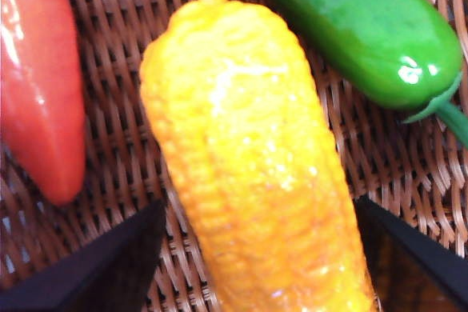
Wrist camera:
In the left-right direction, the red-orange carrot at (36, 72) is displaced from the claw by 6.6 centimeters to the left.
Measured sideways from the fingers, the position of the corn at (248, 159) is 0.4 centimeters to the left.
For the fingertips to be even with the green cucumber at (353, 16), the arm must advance 0.6 centimeters.
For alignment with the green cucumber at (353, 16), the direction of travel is right.
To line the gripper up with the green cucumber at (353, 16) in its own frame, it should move 2.6 centimeters to the right and 6.2 centimeters up.
